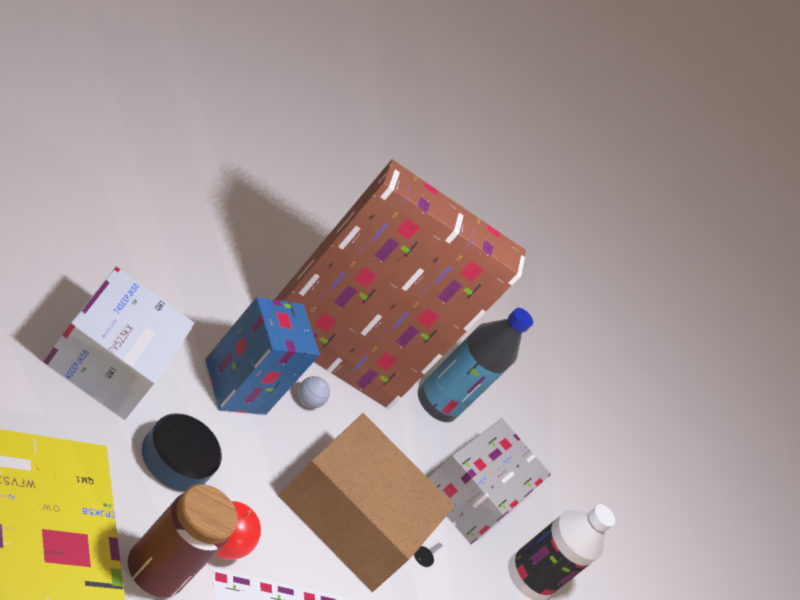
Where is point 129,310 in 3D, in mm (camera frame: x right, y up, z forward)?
(-301, -12, 1641)

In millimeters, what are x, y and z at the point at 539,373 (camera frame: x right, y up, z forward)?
(203, -107, 2143)

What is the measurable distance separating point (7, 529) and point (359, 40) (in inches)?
48.45

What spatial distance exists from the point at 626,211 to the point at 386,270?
93.5cm

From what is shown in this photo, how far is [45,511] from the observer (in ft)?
4.868

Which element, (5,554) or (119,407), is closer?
(5,554)

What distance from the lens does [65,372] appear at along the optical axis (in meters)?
1.621

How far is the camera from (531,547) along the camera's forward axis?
1.818m

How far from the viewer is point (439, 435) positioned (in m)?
1.929

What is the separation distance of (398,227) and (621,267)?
2.718ft

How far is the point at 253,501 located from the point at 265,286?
34.6 cm

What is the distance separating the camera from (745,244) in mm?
2783

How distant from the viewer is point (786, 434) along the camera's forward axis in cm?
243.5

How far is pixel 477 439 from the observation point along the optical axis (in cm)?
185.2

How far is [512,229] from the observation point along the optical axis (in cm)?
234.5

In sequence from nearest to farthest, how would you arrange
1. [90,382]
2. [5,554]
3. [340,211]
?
[5,554] → [90,382] → [340,211]

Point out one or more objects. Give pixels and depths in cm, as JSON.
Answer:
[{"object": "key", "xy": [426, 555], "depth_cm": 177.2}, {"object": "box", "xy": [261, 356], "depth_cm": 167.1}]

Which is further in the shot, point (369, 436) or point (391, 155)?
point (391, 155)
